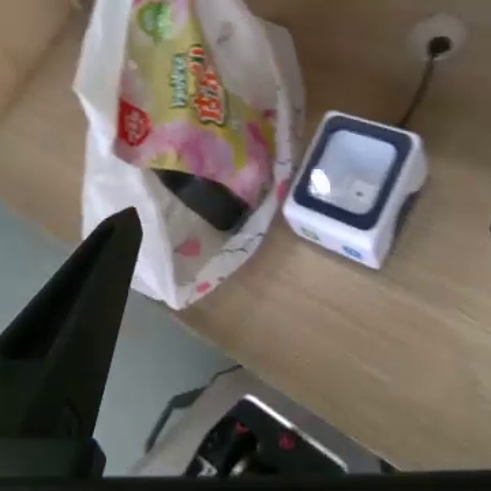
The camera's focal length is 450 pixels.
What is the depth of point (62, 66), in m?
0.688
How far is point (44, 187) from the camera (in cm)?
60.5
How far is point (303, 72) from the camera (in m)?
0.521
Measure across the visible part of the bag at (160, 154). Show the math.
True span ≈ 20.7 cm
Endpoints: (86, 154), (296, 154)
Span in pixels = 296 - 86 = 210 px
